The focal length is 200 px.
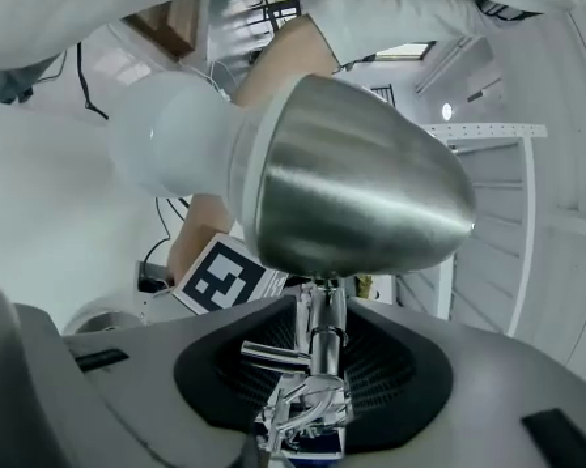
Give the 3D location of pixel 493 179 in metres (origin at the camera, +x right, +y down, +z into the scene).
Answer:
(0.920, -0.208, 0.614)

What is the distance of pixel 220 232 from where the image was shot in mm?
183

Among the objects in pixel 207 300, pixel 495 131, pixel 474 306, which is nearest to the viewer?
pixel 207 300

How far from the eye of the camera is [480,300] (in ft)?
2.684

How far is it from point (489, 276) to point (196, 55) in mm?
2367

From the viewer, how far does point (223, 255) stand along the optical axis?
6.40 inches

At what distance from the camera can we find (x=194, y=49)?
1005 millimetres

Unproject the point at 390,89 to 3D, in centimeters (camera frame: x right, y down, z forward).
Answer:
(307.9, -455.0, 472.5)

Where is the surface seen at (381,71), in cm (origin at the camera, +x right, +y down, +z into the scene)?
(271.0, -503.6, 444.7)

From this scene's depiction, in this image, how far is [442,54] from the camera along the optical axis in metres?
3.027

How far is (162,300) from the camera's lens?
0.518 feet

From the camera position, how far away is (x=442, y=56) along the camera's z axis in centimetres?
308.2

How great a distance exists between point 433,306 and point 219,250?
801 millimetres

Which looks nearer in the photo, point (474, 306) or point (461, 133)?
point (461, 133)

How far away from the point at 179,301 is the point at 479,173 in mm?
1214

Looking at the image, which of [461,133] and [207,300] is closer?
[207,300]

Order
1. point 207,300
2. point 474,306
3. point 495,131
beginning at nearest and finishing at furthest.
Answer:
point 207,300
point 495,131
point 474,306

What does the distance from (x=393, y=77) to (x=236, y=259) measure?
725.4cm

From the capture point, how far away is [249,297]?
147mm

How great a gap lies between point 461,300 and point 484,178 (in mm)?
805

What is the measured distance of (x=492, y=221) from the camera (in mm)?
677

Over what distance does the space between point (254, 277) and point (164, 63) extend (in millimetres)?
1622
